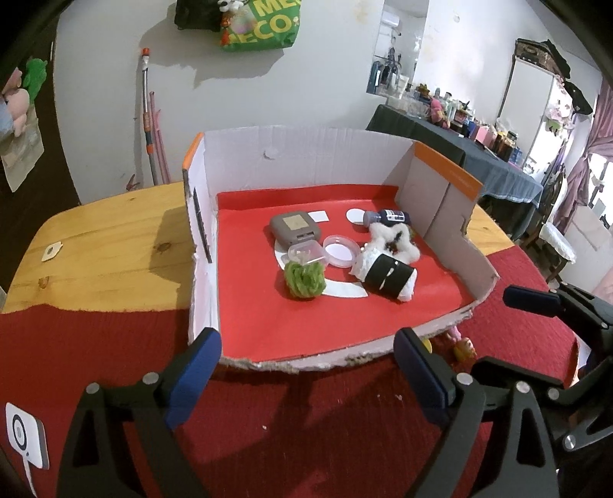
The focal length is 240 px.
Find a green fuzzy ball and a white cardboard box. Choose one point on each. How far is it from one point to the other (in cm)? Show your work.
Green fuzzy ball: pixel (305, 280), depth: about 19.7 cm
White cardboard box: pixel (439, 194), depth: about 25.4 cm
Gap across the image: about 19.8 cm
Depth gap = 25.4 - 19.7 = 5.7 cm
Distance = sqrt(gap across the image^2 + depth gap^2) = sqrt(19.8^2 + 5.7^2) = 20.6 cm
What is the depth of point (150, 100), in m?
0.70
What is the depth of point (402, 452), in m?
0.12
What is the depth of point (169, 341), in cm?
16.7
